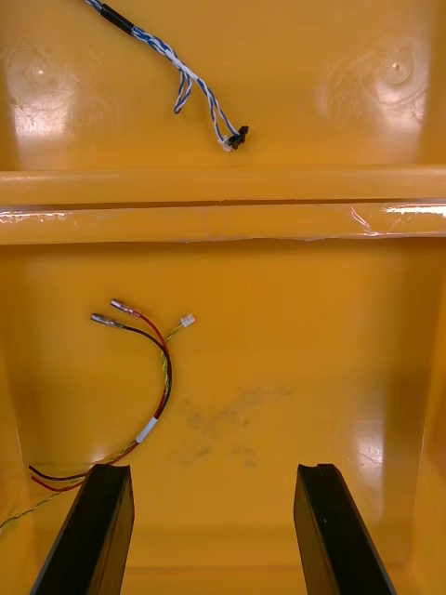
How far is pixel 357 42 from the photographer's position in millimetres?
207

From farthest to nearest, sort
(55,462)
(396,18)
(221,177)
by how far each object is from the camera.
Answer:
1. (55,462)
2. (396,18)
3. (221,177)

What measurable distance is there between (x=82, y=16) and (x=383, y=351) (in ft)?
0.91

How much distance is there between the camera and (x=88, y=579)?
68 millimetres

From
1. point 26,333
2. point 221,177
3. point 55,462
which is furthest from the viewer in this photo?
point 55,462

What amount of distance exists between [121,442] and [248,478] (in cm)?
9.9

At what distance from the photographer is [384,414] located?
26.4 centimetres

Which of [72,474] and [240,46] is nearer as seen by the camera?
[240,46]

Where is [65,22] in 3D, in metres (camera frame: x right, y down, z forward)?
(-0.084, -0.155, 0.204)

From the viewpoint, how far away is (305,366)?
25.5 cm

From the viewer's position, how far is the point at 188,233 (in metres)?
0.17

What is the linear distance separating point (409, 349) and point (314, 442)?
0.312 ft

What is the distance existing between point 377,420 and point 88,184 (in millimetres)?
246

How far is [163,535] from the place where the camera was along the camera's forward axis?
0.947 ft

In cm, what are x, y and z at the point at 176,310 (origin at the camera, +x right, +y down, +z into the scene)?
(-2.6, 0.9, 24.5)

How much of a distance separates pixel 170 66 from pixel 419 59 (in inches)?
5.67

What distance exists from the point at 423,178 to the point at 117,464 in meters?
0.27

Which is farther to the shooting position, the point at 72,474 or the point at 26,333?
the point at 72,474

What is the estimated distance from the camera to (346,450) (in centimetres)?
27.1

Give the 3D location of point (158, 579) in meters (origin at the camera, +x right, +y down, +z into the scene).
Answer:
(-0.046, 0.228, 0.292)

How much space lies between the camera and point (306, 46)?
208 millimetres

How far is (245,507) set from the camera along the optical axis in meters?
0.28

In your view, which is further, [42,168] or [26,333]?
[26,333]
